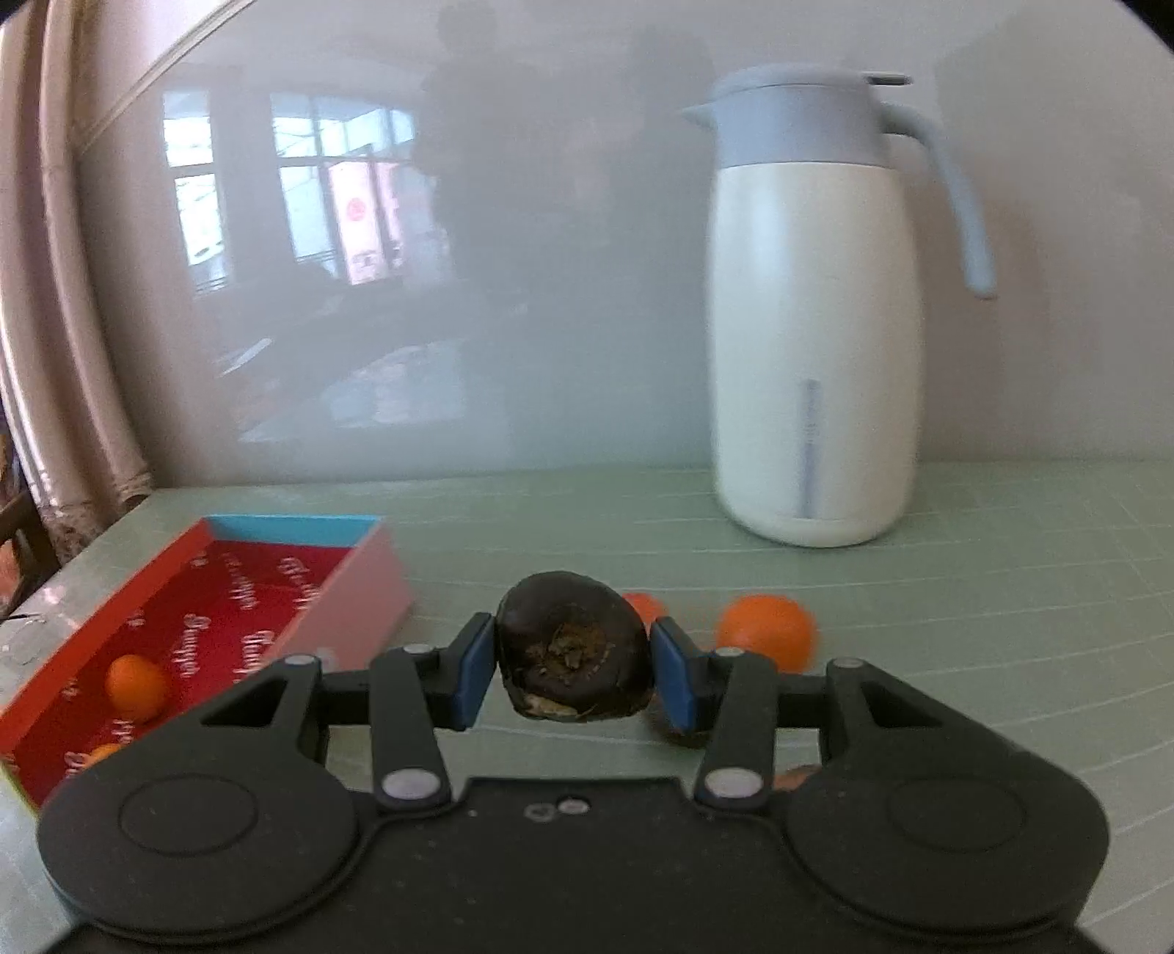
Query: If an outpainting tool extended the scene outward past the white jug, away from the dark brown fruit at (572, 647), which border would grow, right or left?
Result: Right.
Query: If a robot asked for the leftmost of the white jug and the dark brown fruit at (572, 647) picked the white jug, did it make a mistake?
Result: Yes.
Query: Turn the image a quarter turn anticlockwise: which of the dark brown fruit at (572, 647) or the white jug is then nearer the left-hand edge?
Result: The white jug.
Query: Would a stick that only spans the distance from the camera to the dark brown fruit at (572, 647) be long enough to touch the white jug from the camera?
Result: No.
Query: In top-left-origin pixel coordinates, is the y of the white jug minus the y of the dark brown fruit at (572, 647) positive or negative?
Result: Negative.
